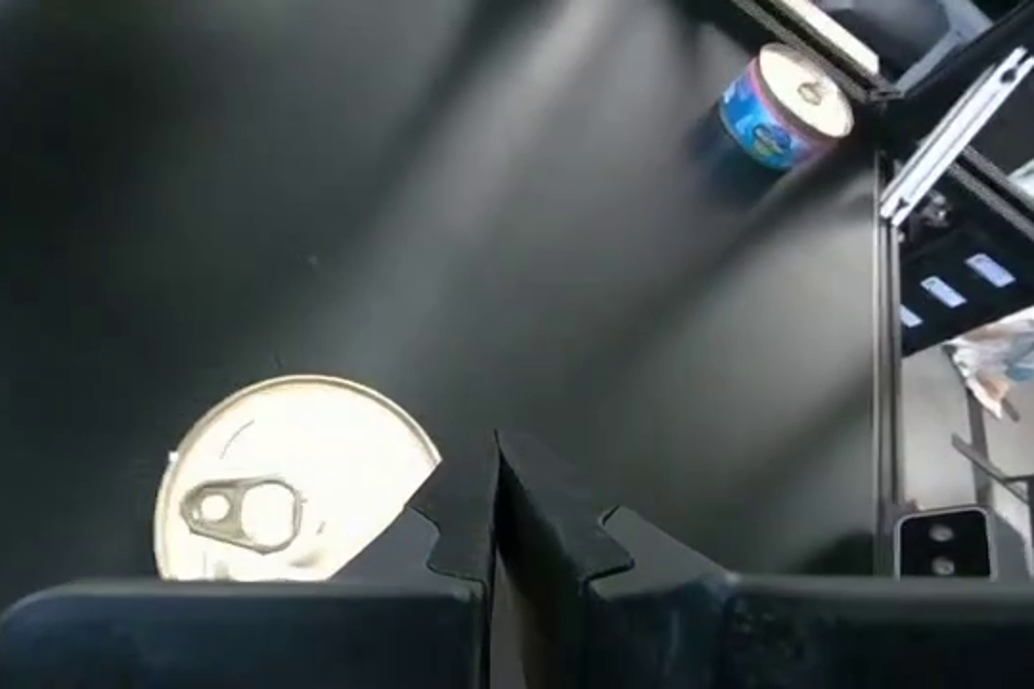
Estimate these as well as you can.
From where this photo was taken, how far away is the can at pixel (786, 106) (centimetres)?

Its depth is about 42.1 centimetres.

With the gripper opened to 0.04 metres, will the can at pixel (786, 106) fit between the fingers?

no

